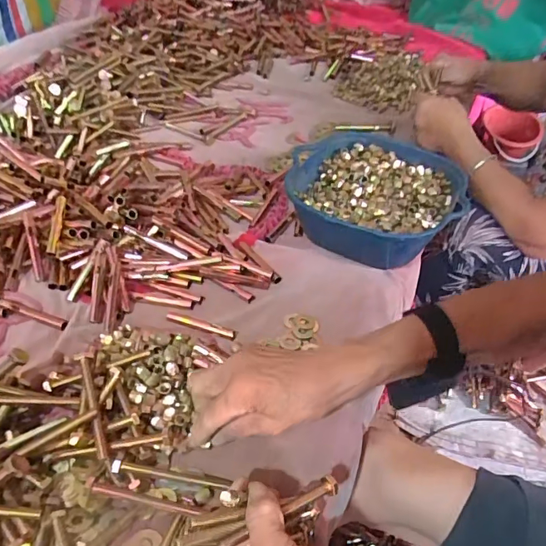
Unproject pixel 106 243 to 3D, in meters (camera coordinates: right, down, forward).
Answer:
(-0.195, -0.029, 0.585)

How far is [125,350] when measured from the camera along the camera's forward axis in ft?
1.610

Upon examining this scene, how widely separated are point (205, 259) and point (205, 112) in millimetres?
441

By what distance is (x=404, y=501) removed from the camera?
0.476 m

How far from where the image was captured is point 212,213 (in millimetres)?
694

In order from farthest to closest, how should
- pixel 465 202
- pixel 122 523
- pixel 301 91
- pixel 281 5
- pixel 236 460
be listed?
pixel 281 5 > pixel 301 91 > pixel 465 202 > pixel 236 460 > pixel 122 523

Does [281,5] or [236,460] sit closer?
[236,460]

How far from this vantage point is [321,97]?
1008 mm

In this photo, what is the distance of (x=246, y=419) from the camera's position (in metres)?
0.395

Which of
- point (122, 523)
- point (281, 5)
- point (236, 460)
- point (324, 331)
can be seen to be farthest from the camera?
point (281, 5)

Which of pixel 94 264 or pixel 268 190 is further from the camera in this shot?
pixel 268 190

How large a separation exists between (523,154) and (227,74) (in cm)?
88.6

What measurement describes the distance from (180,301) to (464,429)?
0.692 metres

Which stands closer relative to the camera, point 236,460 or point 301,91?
point 236,460

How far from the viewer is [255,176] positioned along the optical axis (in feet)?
2.566

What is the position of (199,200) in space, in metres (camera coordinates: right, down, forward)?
(-0.103, -0.098, 0.716)

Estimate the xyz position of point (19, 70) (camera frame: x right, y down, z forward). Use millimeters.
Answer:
(-453, -353, 965)

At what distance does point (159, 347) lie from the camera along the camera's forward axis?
489 mm

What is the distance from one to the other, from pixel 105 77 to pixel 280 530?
0.821m

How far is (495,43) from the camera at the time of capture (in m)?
1.221

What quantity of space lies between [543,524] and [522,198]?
483 mm

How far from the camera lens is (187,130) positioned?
0.891 meters

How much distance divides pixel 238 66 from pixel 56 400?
0.844 metres
